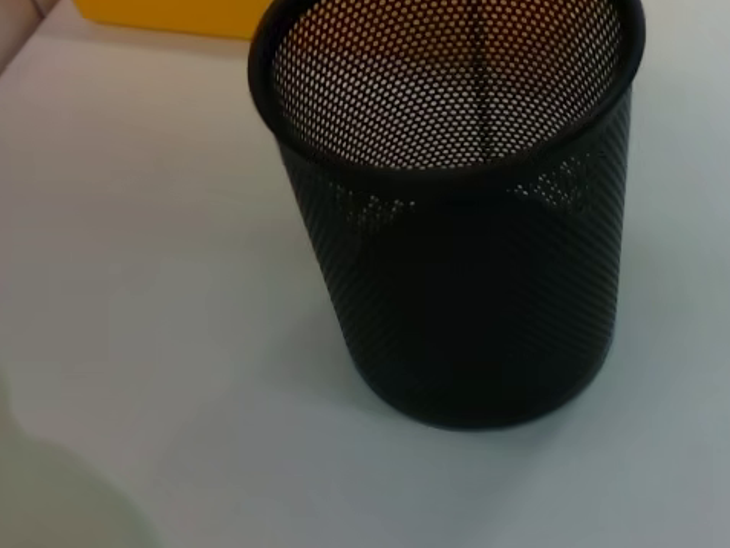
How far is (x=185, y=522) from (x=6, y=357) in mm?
87

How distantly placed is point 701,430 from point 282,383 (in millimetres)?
115

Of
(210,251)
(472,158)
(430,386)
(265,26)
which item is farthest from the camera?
(210,251)

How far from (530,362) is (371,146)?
0.241 feet

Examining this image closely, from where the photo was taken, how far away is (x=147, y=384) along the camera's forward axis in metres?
0.28

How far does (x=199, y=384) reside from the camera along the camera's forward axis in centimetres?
27.6

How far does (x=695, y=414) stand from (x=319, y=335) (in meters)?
0.11

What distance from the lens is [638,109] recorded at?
0.31m

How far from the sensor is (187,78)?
359 mm

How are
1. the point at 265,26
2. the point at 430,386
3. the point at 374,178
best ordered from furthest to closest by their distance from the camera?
the point at 430,386
the point at 265,26
the point at 374,178

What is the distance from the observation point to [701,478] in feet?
0.77

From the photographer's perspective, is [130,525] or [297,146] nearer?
[297,146]

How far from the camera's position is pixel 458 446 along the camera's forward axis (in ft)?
0.82

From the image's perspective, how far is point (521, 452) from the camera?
24.6cm

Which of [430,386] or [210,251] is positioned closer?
[430,386]

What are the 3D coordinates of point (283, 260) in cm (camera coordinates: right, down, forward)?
(-2.6, -0.4, 29.8)

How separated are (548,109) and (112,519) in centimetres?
16.0

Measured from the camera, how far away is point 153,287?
0.988 ft

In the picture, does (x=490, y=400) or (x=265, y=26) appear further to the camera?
(x=490, y=400)

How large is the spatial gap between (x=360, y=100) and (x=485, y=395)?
0.08 metres

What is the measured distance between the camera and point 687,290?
0.872 ft

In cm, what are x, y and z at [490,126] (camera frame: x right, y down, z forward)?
(3.5, -4.1, 25.8)

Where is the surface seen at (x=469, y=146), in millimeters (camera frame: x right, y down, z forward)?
(30, -37, 265)
